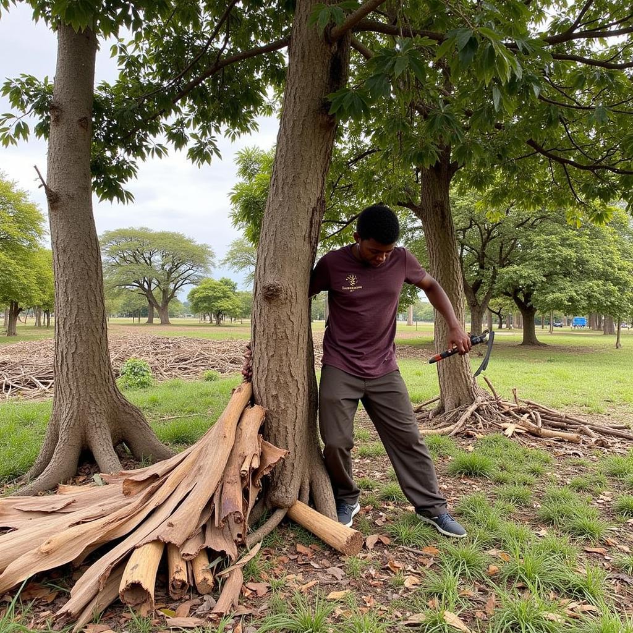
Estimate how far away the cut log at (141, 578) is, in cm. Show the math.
Endpoints: (155, 541), (142, 615)
Real size: about 36.1 cm
Size in the image = sqrt((155 - 142)^2 + (615 - 541)^2) = 75 px
Focal length: about 410 px
Distance = focal length * real size / size in the image = 410 * 36.1 / 75 = 197.3 cm
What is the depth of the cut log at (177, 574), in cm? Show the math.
Endpoints: (174, 544), (176, 599)
Real size: about 27.4 cm
Size in the image = sqrt((176 - 174)^2 + (599 - 544)^2) = 55 px
Distance = focal length * real size / size in the image = 410 * 27.4 / 55 = 204.3 cm
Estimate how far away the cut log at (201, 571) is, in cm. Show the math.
Endpoints: (198, 553), (208, 593)
Real size: about 21.3 cm
Size in the image = sqrt((208 - 198)^2 + (593 - 553)^2) = 41 px
Distance = focal length * real size / size in the image = 410 * 21.3 / 41 = 213.0 cm
